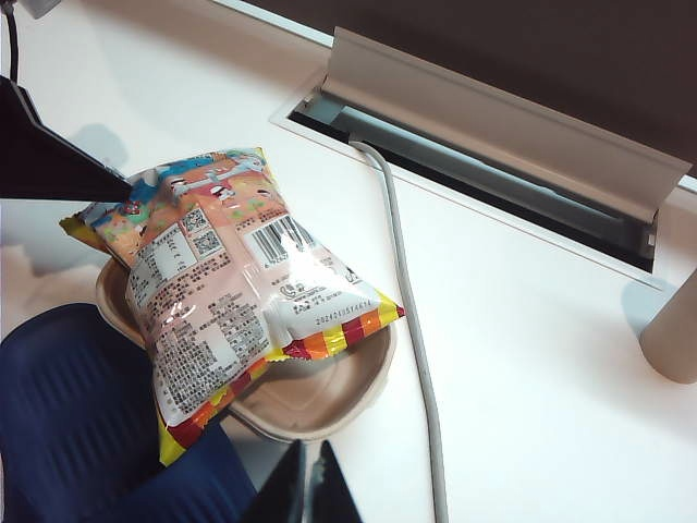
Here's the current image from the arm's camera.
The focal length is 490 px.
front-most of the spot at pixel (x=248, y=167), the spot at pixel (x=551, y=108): the spot at pixel (x=248, y=167)
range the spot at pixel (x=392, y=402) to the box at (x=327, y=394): 5 centimetres
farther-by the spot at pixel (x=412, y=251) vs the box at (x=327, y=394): 9 centimetres
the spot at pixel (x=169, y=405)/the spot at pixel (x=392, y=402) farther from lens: the spot at pixel (x=392, y=402)
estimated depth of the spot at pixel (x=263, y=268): 25 centimetres
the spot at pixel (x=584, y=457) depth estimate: 33 centimetres
